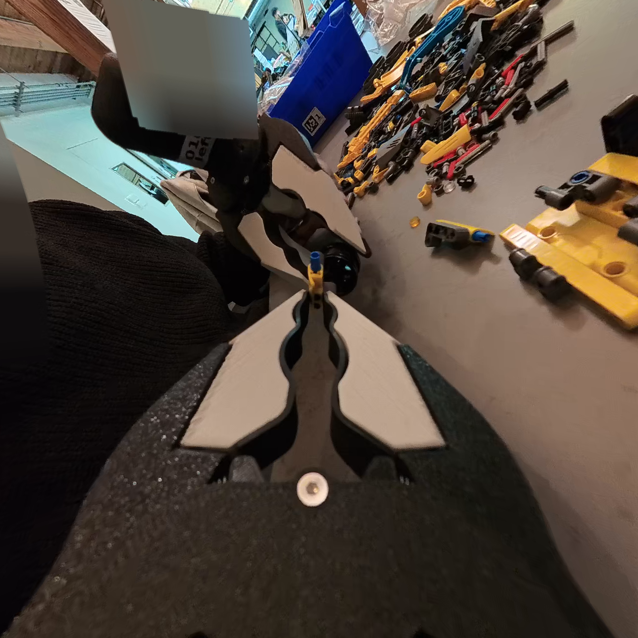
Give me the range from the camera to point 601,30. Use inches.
6.4 in.

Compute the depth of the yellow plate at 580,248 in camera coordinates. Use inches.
4.3 in.

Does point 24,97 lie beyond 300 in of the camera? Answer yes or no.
No.

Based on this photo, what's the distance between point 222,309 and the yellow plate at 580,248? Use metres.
0.317 m.

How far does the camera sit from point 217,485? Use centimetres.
5.3 cm.

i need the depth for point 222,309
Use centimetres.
33.1 cm.

